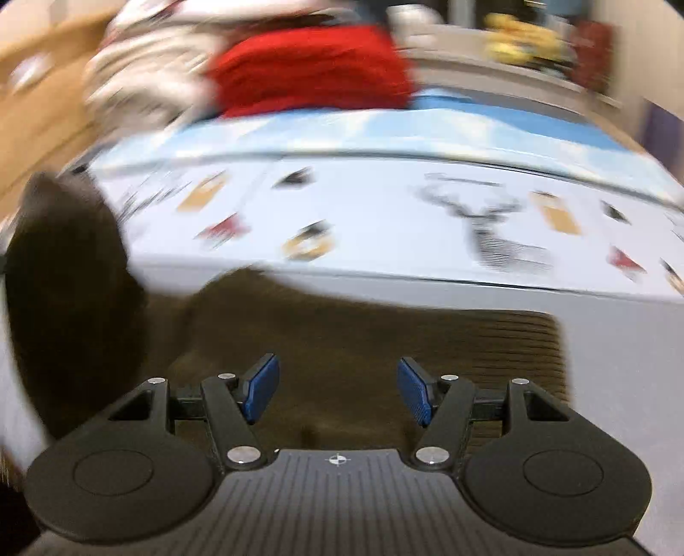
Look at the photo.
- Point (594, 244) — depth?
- roughly 0.384 m
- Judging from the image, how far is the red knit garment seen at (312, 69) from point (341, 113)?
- roughly 0.149 m
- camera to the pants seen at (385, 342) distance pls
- roughly 0.250 m
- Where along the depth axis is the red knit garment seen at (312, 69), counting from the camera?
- roughly 0.687 m
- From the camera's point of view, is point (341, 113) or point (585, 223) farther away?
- point (341, 113)
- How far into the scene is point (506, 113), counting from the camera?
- roughly 0.813 m
